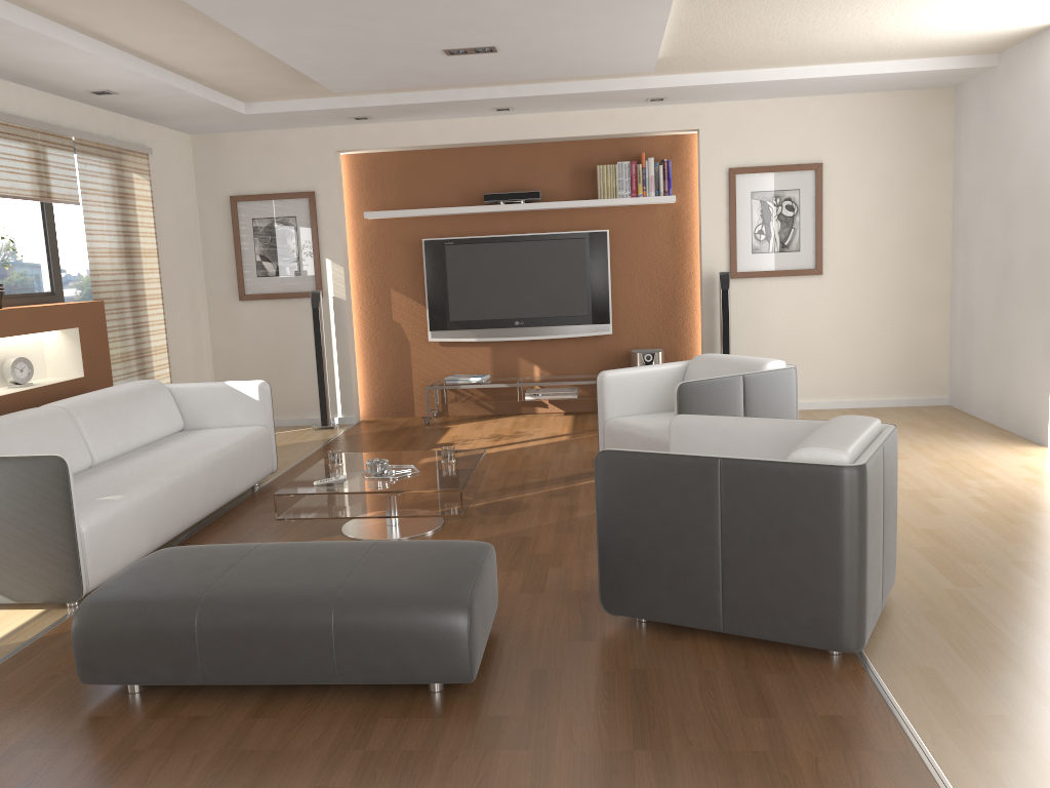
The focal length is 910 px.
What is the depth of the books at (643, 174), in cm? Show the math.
Edges: (643, 152), (643, 196)
Physical size: about 36.9 cm
Size in pixels = 196 - 152 = 44 px
Distance = focal length * physical size / size in pixels = 910 * 36.9 / 44 = 763.2 cm
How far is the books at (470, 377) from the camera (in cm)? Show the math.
Edges: (444, 379), (490, 378)
Physical size: about 39.3 cm
Size in pixels = sqrt((490 - 444)^2 + (379 - 378)^2) = 46 px
Distance = focal length * physical size / size in pixels = 910 * 39.3 / 46 = 777.5 cm
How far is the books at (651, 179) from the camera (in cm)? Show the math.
Edges: (650, 156), (651, 196)
Physical size: about 33.1 cm
Size in pixels = sqrt((651 - 650)^2 + (196 - 156)^2) = 40 px
Distance = focal length * physical size / size in pixels = 910 * 33.1 / 40 = 753.0 cm
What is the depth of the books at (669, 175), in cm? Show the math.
Edges: (668, 160), (670, 195)
Physical size: about 29.2 cm
Size in pixels = sqrt((670 - 668)^2 + (195 - 160)^2) = 35 px
Distance = focal length * physical size / size in pixels = 910 * 29.2 / 35 = 759.2 cm
